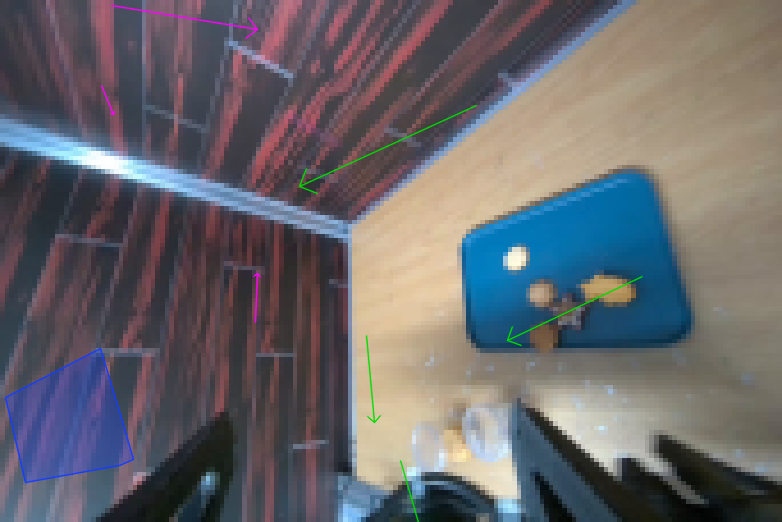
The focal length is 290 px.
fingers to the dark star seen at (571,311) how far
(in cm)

44.5

